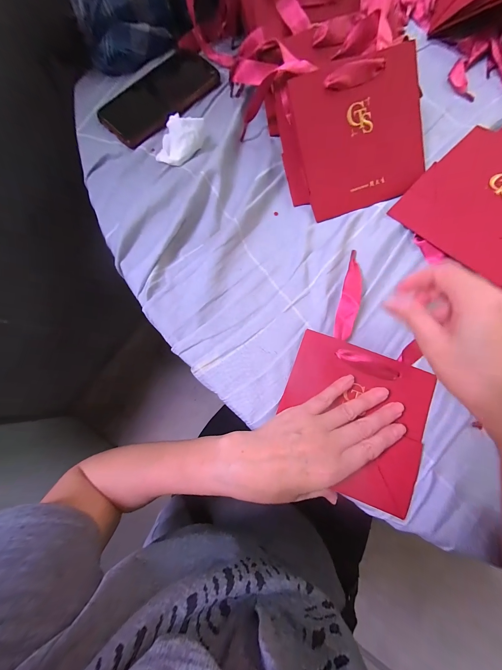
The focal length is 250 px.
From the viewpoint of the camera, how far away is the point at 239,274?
0.289m

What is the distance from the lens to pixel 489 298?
0.528 ft

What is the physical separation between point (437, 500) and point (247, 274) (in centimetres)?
29.1

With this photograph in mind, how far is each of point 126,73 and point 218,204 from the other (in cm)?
24.5

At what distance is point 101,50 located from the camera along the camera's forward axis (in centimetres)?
33.0

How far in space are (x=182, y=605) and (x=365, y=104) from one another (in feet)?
1.603

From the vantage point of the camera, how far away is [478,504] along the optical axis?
22.8cm

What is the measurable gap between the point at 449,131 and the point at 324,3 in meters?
0.211

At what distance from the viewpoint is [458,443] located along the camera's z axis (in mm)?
237

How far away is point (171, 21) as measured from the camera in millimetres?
343

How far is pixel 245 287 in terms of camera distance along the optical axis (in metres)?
0.285

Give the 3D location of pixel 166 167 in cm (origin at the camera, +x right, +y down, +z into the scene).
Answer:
(-11.0, -21.7, 32.3)

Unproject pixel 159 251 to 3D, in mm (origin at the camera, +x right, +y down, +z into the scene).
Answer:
(-105, -97, 286)

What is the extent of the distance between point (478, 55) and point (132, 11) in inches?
18.16

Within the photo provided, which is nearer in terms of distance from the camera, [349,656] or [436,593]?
[349,656]

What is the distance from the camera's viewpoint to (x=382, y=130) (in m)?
0.281

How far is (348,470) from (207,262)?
0.251 m

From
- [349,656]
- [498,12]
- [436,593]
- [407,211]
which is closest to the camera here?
[349,656]

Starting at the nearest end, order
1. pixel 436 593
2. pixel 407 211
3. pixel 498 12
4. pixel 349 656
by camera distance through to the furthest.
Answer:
pixel 349 656 → pixel 407 211 → pixel 498 12 → pixel 436 593

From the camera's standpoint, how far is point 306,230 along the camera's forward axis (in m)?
0.296

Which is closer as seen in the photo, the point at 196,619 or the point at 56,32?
the point at 196,619

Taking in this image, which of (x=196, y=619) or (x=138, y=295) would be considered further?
(x=138, y=295)

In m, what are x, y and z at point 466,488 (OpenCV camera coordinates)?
(0.201, 0.143, 0.231)
